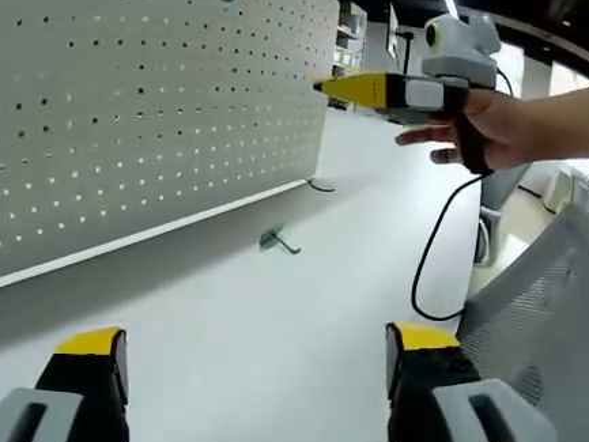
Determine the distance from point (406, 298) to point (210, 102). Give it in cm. 33.2 centimetres
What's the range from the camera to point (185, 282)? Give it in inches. 11.0 inches
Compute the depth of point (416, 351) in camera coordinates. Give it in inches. 3.5 inches
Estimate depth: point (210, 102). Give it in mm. 319 millimetres
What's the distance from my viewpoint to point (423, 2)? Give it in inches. 141.2 inches
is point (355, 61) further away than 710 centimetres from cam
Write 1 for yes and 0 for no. 0
